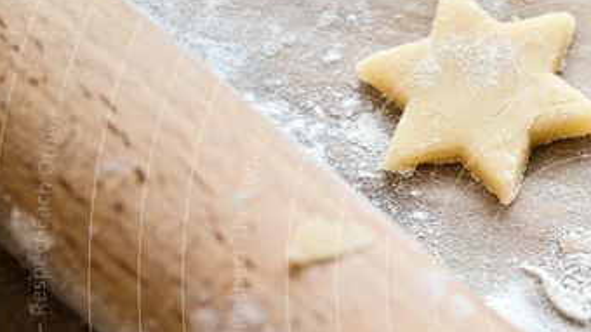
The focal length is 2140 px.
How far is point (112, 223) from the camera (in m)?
0.39
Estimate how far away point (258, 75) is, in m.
0.47
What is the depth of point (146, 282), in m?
0.39
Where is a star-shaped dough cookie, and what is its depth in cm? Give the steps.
Location: (480, 92)
Endpoints: (364, 80), (590, 99)
Apparent span = √((590 - 364)² + (99 - 80)²) = 227 px
Actual span ≈ 4.8 cm
Distance = focal length × actual span / apparent span = 2140 × 4.8 / 227 = 45.3 cm
